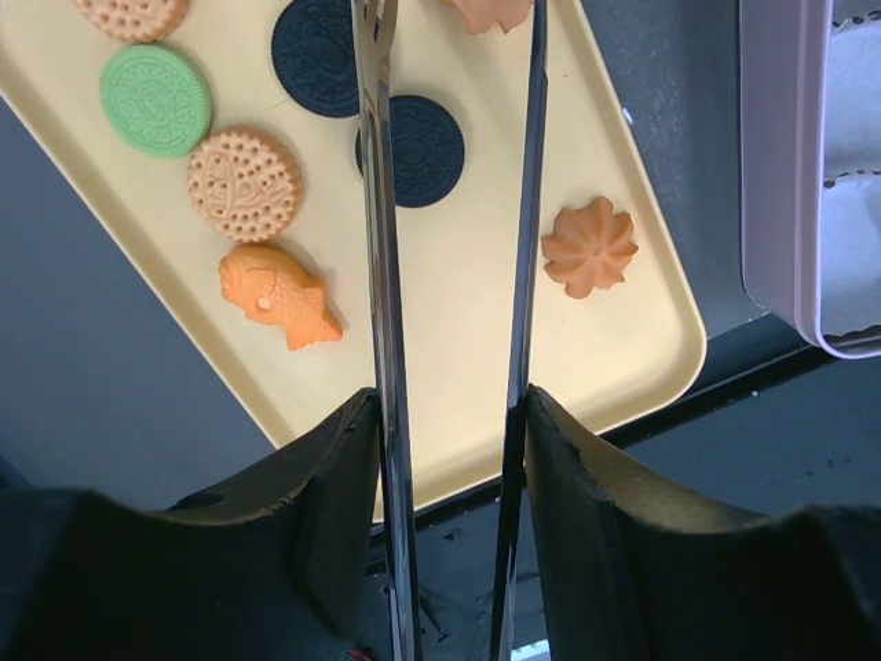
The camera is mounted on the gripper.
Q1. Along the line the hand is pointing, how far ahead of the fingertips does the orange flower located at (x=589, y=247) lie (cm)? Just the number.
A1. 10.1

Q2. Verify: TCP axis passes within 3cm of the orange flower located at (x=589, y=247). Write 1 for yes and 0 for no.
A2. 0

